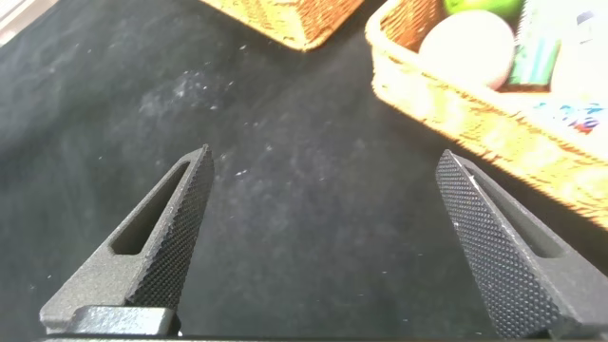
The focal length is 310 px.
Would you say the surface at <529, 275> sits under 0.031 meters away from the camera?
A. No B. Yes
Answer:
A
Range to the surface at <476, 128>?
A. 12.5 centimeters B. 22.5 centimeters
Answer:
B
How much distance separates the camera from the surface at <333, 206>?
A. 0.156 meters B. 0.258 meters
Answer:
B
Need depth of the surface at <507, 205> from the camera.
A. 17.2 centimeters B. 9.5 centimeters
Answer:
B
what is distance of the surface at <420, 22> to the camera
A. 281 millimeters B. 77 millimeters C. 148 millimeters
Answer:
A
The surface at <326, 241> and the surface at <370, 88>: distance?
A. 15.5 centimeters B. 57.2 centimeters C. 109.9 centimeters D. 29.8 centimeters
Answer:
A
